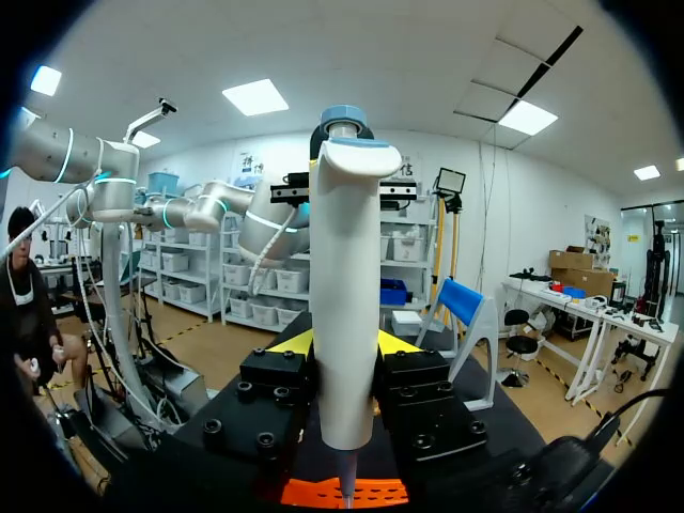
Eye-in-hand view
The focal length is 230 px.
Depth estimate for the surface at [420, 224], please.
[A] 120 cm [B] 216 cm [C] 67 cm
B

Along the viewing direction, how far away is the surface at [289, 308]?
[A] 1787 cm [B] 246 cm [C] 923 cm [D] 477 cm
B

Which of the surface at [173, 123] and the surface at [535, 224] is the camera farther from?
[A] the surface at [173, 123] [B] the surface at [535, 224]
B

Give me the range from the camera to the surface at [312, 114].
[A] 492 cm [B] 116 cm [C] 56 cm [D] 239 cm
D

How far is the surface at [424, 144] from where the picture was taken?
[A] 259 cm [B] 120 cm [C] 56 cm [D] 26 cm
A

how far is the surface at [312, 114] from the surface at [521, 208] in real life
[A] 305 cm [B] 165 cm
A

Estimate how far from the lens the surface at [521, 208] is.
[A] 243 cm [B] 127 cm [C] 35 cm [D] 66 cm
A

